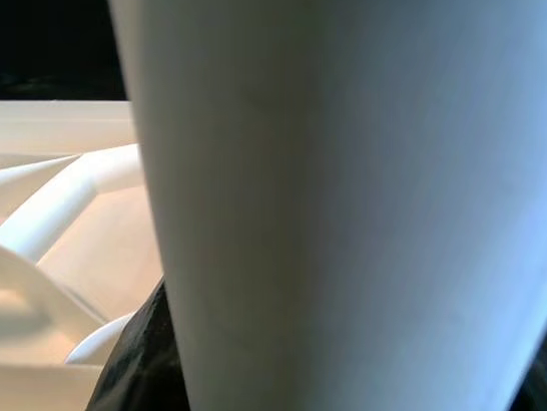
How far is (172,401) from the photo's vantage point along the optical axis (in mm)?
63

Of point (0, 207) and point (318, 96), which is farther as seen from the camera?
point (0, 207)

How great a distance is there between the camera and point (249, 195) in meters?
0.051

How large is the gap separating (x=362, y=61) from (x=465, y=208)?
22 mm

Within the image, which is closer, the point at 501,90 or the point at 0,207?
the point at 501,90

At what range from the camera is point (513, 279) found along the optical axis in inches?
2.30

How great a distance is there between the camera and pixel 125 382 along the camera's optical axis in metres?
0.062

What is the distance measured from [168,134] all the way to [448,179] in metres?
0.036

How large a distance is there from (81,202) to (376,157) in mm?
235

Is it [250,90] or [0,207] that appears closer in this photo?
[250,90]

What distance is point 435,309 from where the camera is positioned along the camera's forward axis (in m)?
0.055

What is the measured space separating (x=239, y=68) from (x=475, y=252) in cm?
3.8

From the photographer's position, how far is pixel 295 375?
0.061 m

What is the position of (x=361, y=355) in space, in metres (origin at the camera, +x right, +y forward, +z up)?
(0.012, 0.058, -0.021)

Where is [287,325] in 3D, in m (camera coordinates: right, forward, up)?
(0.002, 0.057, -0.017)

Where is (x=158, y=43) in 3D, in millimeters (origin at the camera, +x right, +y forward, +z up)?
(-14, 49, 20)

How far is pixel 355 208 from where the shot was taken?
4.9 cm

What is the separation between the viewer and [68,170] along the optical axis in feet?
0.847

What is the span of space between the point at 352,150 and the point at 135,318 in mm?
49

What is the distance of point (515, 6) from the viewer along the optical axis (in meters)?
0.042

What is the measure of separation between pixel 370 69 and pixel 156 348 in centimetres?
5.2
